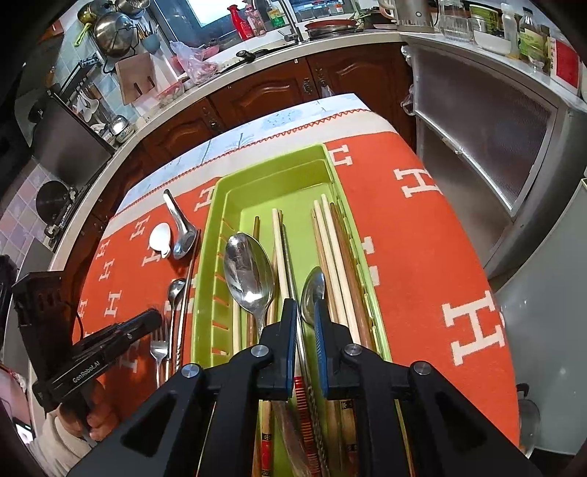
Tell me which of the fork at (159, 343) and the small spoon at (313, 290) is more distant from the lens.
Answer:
The fork is the more distant one.
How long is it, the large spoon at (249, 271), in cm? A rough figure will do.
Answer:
About 7 cm, I think.
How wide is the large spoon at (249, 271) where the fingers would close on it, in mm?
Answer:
I'd say 37 mm.
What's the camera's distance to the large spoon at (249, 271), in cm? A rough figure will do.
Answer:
Approximately 16 cm.
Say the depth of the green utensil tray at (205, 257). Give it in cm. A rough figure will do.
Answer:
Around 17 cm.
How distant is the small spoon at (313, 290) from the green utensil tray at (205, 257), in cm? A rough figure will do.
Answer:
Close to 9 cm.
